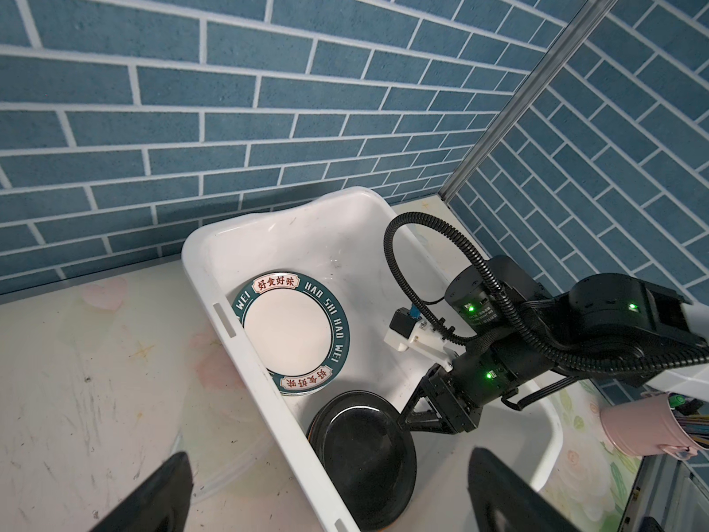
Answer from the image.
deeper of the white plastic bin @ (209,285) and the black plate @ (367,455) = The black plate
